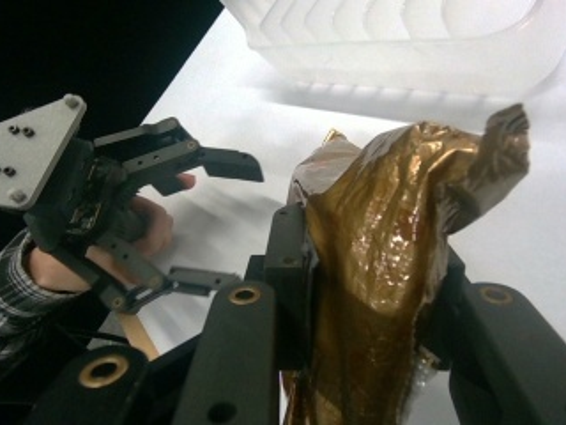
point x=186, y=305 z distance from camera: 0.30 metres
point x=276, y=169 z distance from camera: 0.30 metres
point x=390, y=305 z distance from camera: 0.07 metres
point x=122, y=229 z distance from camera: 0.27 metres
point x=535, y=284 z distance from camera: 0.15 metres
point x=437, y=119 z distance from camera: 0.22 metres
